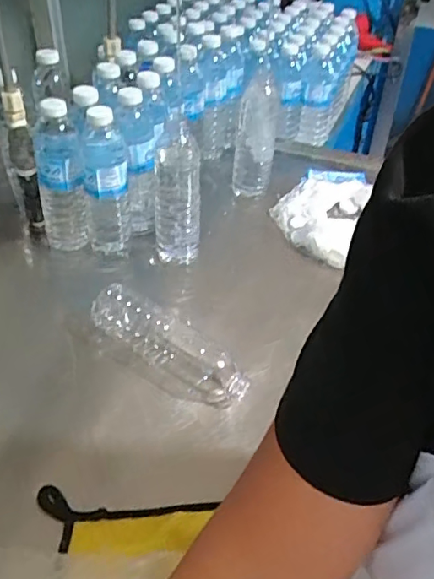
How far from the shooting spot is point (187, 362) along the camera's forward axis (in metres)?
0.640

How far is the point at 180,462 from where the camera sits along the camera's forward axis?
54.6 cm

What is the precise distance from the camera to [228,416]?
58.8 cm

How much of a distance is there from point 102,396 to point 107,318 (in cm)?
10.0

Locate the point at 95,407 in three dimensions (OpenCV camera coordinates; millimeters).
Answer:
(-132, 129, 593)

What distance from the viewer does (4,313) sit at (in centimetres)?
69.5

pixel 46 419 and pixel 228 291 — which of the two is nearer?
pixel 46 419

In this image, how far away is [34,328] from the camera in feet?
2.235

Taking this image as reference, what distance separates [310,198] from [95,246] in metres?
0.354

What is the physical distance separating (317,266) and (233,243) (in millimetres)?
143

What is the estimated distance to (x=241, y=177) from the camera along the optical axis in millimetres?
913

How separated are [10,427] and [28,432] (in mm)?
22

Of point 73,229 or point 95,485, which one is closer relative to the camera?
point 95,485

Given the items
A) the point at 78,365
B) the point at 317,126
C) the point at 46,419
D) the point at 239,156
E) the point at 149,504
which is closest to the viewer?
the point at 149,504

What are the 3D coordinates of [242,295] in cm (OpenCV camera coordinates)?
(3.6, 0.9, 75.1)

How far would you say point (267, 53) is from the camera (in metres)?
1.038

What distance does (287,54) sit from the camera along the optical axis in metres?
1.034

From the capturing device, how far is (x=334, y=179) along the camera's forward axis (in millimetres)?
957

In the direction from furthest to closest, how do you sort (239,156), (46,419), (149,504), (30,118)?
(239,156)
(30,118)
(46,419)
(149,504)

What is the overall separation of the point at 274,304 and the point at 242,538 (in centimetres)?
46.8

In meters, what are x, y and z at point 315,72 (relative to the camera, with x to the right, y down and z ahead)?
(0.186, -0.409, 1.038)

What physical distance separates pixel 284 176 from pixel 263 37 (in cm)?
27.1
